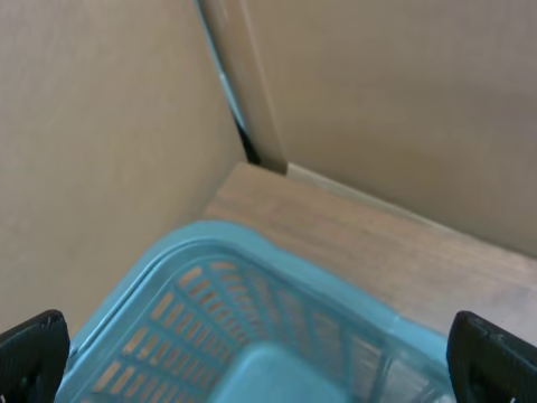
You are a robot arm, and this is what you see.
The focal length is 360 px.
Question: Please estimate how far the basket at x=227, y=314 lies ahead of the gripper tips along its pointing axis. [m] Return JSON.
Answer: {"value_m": 0.244}

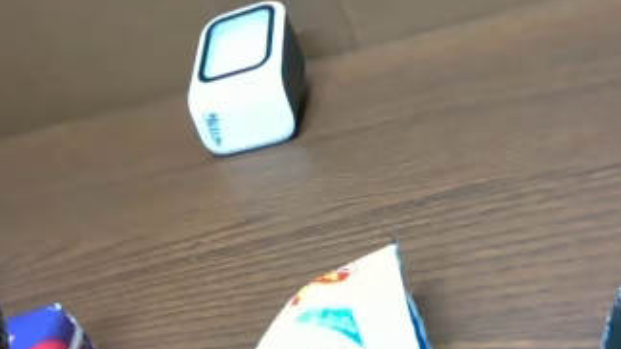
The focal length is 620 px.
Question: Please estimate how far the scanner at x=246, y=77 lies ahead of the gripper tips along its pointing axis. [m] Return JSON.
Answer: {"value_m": 0.413}

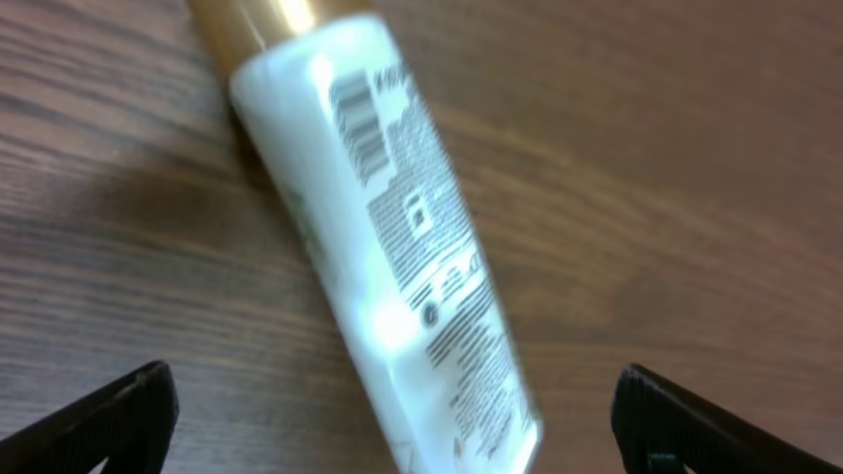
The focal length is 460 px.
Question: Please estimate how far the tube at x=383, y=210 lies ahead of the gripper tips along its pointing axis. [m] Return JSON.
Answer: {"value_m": 0.043}

